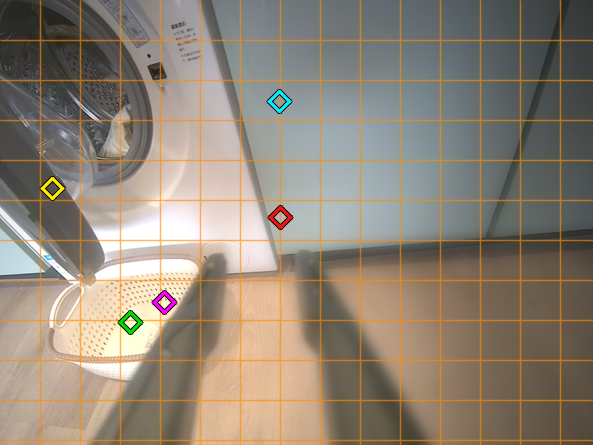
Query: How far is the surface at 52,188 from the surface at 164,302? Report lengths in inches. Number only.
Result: 18.6
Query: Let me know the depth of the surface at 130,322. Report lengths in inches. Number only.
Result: 26.0
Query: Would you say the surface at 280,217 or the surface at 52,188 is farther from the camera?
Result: surface at 280,217
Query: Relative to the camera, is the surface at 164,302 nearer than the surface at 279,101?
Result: no
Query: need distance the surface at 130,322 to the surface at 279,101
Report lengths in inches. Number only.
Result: 23.3
